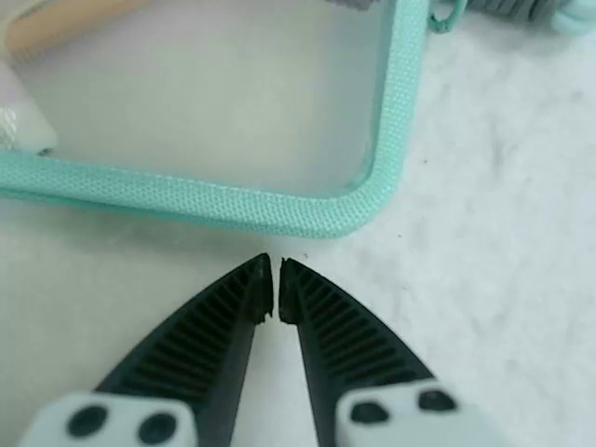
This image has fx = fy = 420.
What is the distance between the camera and point (33, 28)? Round it. Tell me briefly. Roughly 17 cm from the viewpoint.
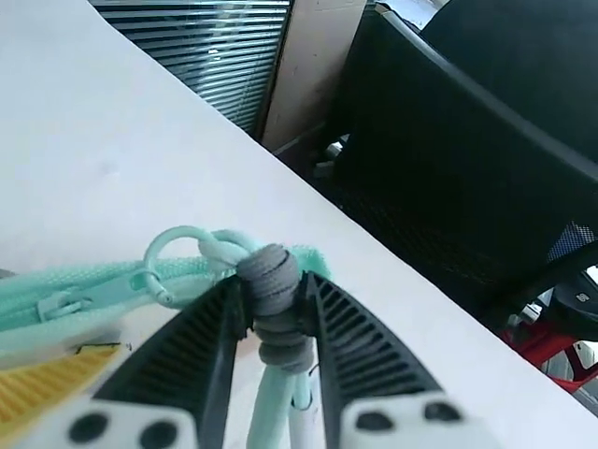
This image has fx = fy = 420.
What is the distance between the camera and point (97, 428)? Round it. Tell me briefly. Roughly 7 cm from the viewpoint.
